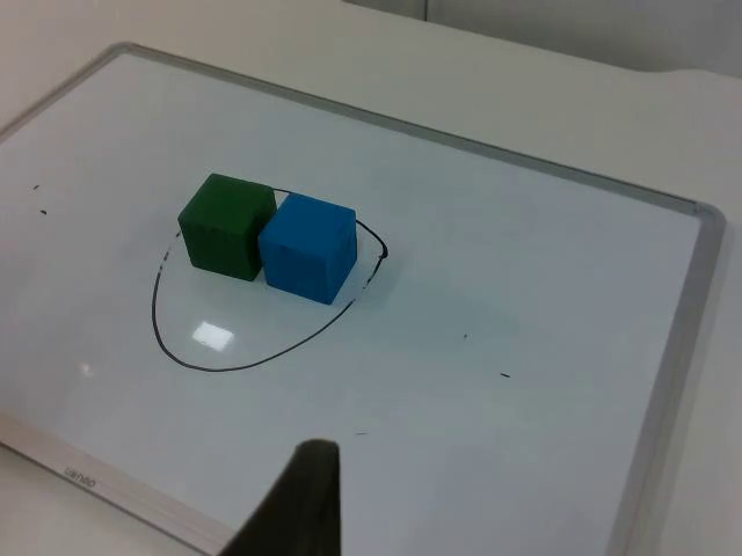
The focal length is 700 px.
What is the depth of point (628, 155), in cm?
59.6
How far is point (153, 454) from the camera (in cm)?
41.7
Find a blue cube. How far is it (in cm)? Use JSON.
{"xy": [307, 246], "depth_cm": 45.4}
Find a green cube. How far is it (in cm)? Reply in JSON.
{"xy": [223, 220], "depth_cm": 47.0}
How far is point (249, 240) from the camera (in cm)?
47.3
